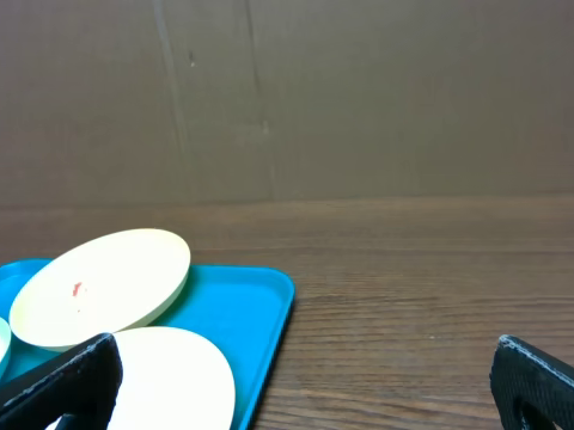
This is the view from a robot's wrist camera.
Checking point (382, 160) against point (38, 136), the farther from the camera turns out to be point (38, 136).
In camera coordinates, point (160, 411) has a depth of twelve inches.
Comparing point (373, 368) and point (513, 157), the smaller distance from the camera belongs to point (373, 368).
